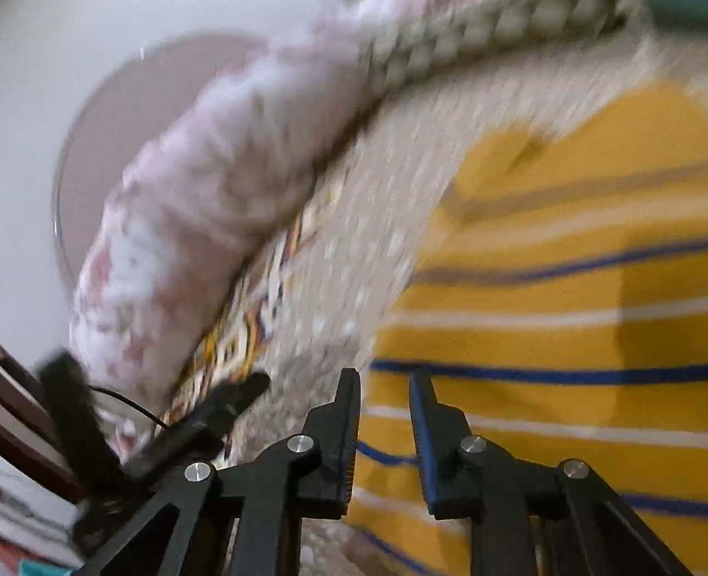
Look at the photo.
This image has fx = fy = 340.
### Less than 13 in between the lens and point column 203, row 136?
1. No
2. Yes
1.

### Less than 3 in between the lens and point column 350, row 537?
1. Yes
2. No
2.

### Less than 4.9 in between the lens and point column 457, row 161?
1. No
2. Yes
1.

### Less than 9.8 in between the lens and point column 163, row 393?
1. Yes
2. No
2.

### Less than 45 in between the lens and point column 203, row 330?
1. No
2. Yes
2.

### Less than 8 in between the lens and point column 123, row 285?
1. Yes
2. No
2.

